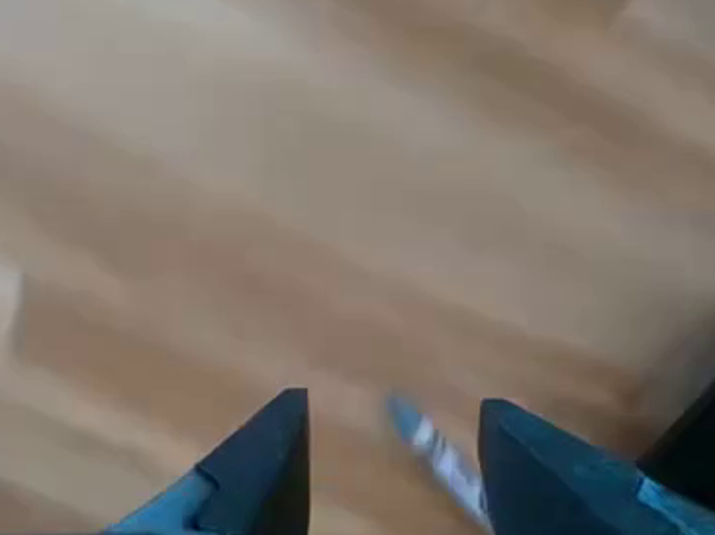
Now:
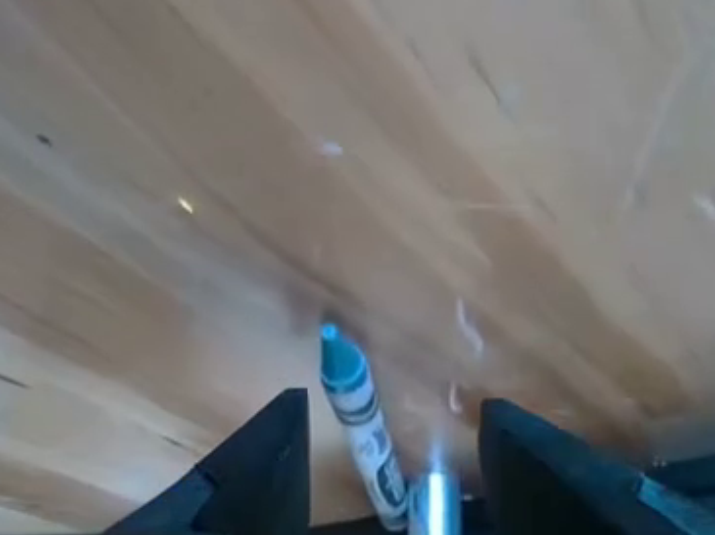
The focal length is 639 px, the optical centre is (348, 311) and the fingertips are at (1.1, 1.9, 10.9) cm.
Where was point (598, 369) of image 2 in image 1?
[600, 386]
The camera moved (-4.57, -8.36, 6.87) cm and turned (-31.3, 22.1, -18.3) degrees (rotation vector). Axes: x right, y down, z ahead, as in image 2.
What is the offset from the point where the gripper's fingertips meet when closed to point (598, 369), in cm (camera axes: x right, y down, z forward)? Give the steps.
Match in image 1: (600, 386)
Lens distortion: small
With the camera's turn undone = (600, 386) rotated by (31.3, -22.1, 18.3) degrees = (369, 66)
Shift in y = 66 - 369 = -303 px
Pixels from centre = 66 - 311 = -245 px
Depth = (focal length * move down - pixels from centre * move ahead) / shift = (639 * (-8.36) - (-245) * 6.87) / (-303) = (-5342.04 - (-1683.15)) / (-303) = -3658.89 / (-303) = 12.1 cm
Right of the camera = (x - centre x) * depth / focal length = (598 - 348) * 12.1 / 639 = 4.7 cm
Down from the camera = (y - centre y) * depth / focal length = (369 - 311) * 12.1 / 639 = 1.1 cm
From the fingertips = (right, down, depth) - fingertips = (4.7, 1.1, 12.1) - (1.1, 1.9, 10.9) = (3.6, -0.8, 1.2) cm
Between the fingers? maybe
